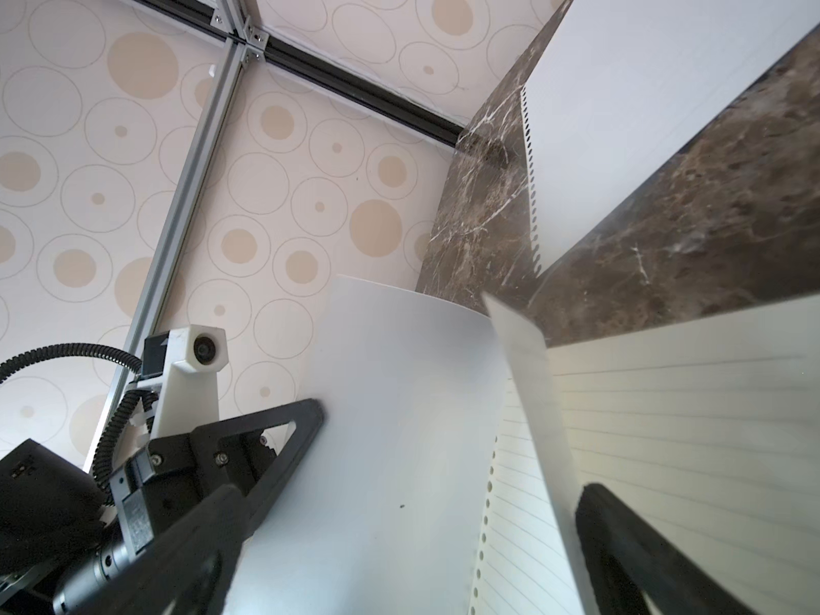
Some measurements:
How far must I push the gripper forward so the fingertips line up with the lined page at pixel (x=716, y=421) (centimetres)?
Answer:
Approximately 3.0 centimetres
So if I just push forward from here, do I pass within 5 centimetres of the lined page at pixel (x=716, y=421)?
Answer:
Nope
